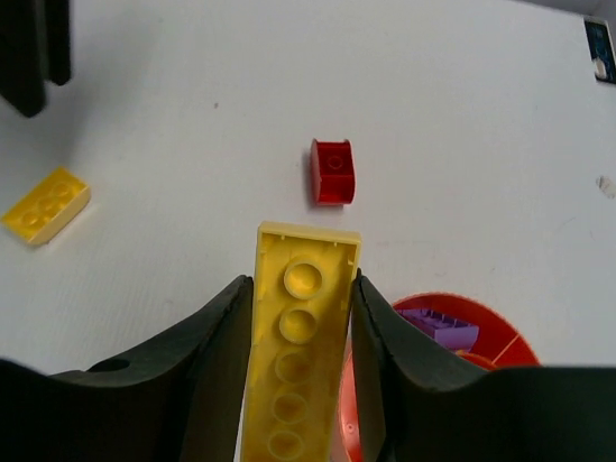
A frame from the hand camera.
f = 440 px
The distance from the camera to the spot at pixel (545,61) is 54.4cm.
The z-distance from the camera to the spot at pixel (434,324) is 28.5cm.
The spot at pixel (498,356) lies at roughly 30.1cm from the camera.
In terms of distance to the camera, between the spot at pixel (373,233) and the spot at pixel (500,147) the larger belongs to the spot at pixel (500,147).
